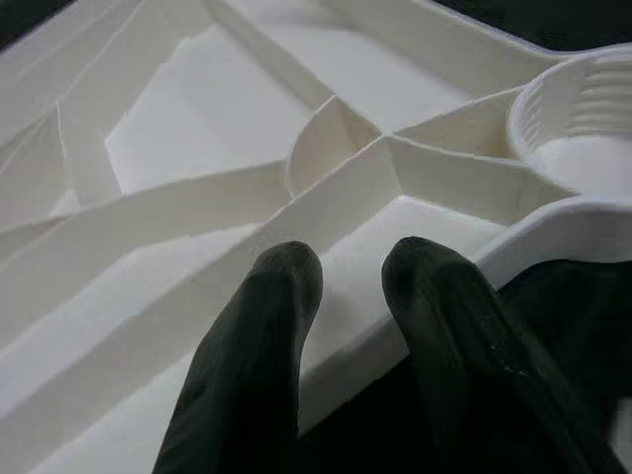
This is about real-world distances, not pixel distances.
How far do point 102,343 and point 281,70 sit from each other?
0.494ft

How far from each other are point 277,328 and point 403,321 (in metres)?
0.03

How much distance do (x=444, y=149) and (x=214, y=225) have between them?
0.302 ft

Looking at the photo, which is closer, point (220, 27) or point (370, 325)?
point (370, 325)

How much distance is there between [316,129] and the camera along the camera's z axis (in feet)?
0.49

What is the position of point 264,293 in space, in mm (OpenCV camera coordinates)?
(-9, 10, 70)

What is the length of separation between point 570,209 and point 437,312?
5.9 cm

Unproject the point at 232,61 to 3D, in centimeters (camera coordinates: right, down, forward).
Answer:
(-4.9, -10.1, 23.1)

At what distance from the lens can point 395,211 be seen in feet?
0.47

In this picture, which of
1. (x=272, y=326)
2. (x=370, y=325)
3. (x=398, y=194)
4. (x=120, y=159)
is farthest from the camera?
(x=120, y=159)

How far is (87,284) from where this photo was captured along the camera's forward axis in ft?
0.54

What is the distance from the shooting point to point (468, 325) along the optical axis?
61 millimetres

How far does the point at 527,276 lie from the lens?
0.11 meters

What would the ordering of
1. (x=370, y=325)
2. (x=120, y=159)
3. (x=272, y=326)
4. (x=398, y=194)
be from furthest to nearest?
(x=120, y=159)
(x=398, y=194)
(x=370, y=325)
(x=272, y=326)

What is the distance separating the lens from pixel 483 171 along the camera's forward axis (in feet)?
0.39

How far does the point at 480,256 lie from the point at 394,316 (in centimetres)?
3.2

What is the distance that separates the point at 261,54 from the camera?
0.22 m

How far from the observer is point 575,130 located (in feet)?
0.43

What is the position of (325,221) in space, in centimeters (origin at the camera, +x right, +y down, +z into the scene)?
(0.3, -0.5, 13.8)

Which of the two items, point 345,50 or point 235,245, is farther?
point 345,50

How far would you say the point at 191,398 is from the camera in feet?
0.19

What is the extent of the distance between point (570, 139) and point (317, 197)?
0.284 ft

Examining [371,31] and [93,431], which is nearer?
[93,431]
